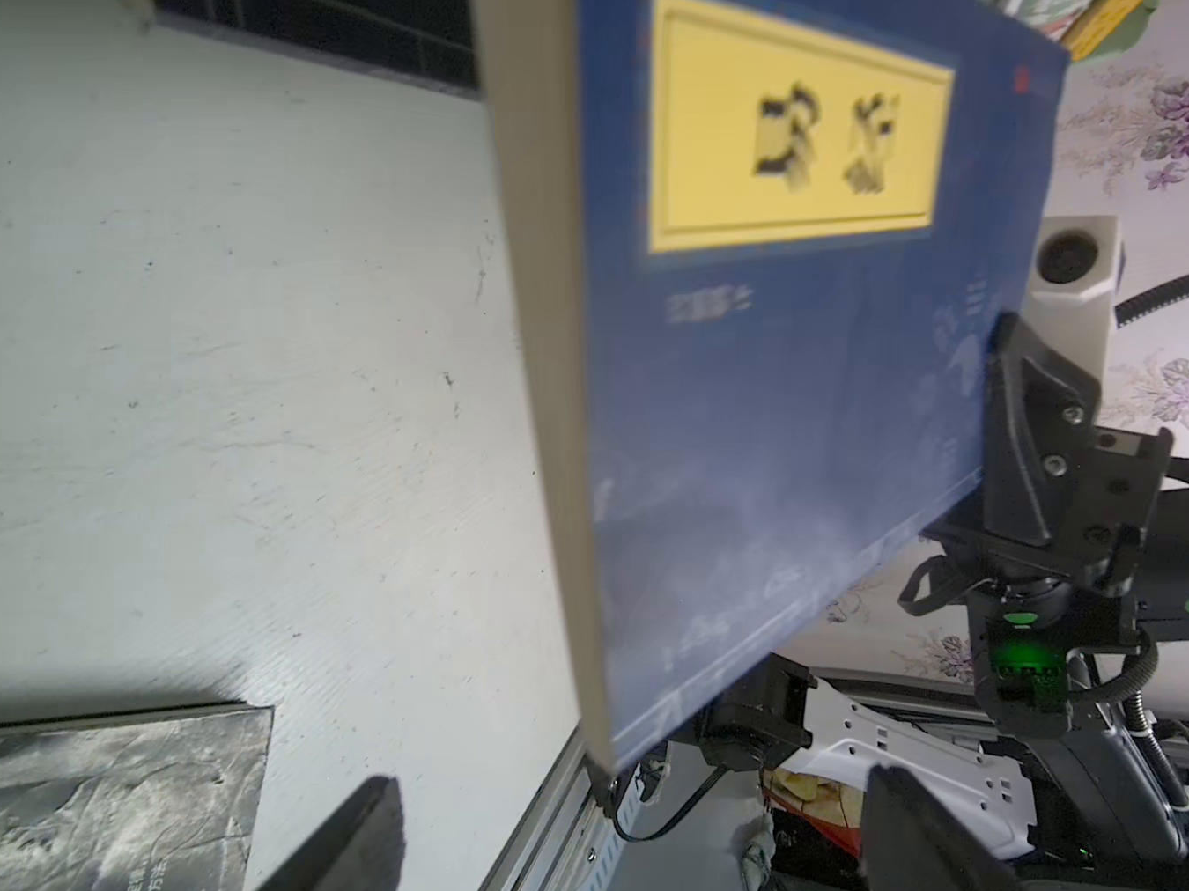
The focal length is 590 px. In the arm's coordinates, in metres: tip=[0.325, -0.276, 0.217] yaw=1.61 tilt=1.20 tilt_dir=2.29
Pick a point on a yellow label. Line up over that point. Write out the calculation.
Yellow label: pixel (800, 121)
Spot straight below the gripper: (53, 685)
Offset right in the picture: about 0.001 m
Offset up in the picture: about 0.104 m
Picture right, in the arm's axes = (cos(yaw), sin(yaw)) = (cos(1.61), sin(1.61)) = (-0.039, 0.999)
Picture up, in the arm's axes = (-sin(yaw), cos(yaw)) = (-0.999, -0.039)
Move = offset right * picture right + offset up * picture up = 0.001 * (-0.039, 0.999) + 0.104 * (-0.999, -0.039) = (-0.104, -0.003) m
Target = tip + move = (0.325, -0.276) + (-0.104, -0.003) = (0.221, -0.279) m
Length of the move = sqrt((-0.104)^2 + (-0.003)^2) = 0.104 m
Lined up before moving (within 0.02 m)? 0.104 >= 0.02, so no
